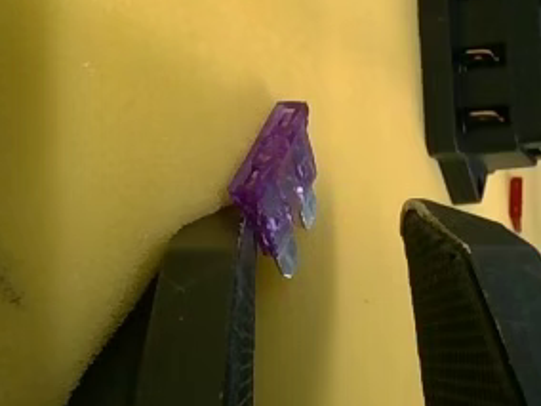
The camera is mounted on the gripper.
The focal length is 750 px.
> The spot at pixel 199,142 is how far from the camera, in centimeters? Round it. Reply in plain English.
In this image, the depth of the spot at pixel 199,142 is roughly 9 centimeters.
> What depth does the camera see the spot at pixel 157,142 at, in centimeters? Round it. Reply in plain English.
Relative to the camera, the spot at pixel 157,142 sits at a depth of 8 centimeters.
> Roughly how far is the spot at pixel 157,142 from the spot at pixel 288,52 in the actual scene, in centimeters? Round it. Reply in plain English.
The 3D distance between the spot at pixel 157,142 and the spot at pixel 288,52 comes to 4 centimeters.
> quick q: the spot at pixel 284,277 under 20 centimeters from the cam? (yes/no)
Yes
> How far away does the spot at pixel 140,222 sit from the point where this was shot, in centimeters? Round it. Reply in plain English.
Along the camera's viewing axis, the spot at pixel 140,222 is 8 centimeters out.
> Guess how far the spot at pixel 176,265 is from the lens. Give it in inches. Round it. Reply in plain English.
Relative to the camera, the spot at pixel 176,265 sits at a depth of 3 inches.
